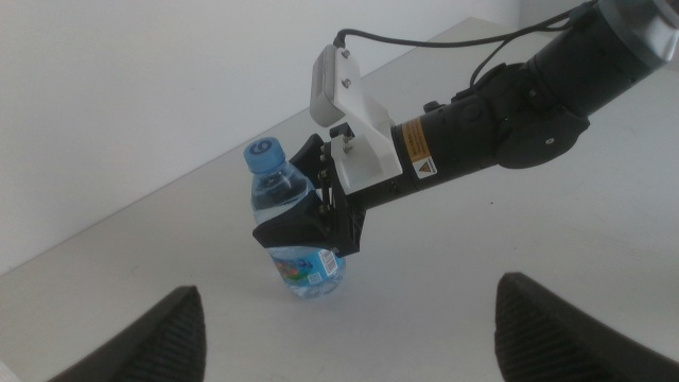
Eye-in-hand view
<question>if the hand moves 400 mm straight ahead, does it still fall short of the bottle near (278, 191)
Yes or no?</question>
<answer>No.</answer>
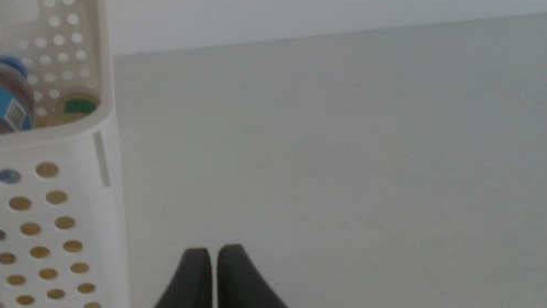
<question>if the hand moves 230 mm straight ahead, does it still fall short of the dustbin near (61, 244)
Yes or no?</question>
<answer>No.</answer>
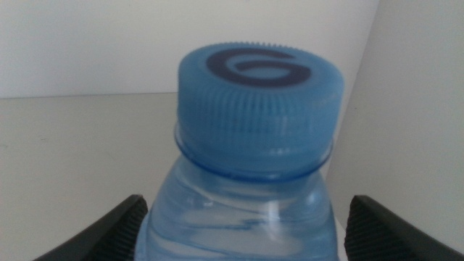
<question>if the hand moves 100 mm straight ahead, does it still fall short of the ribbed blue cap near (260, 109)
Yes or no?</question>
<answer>Yes.</answer>
